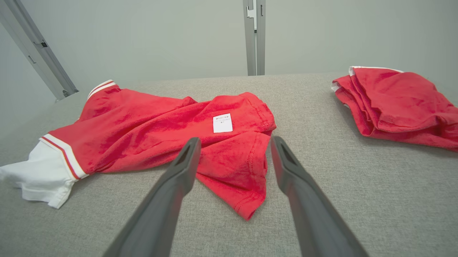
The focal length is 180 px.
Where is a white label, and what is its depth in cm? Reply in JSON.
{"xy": [222, 120], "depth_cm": 25.0}
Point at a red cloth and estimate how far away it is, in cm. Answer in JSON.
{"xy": [403, 112], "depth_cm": 23.2}
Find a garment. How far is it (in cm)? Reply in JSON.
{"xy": [134, 127], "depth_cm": 27.5}
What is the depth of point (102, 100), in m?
0.34
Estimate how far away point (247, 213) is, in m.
0.18
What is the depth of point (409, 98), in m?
0.25
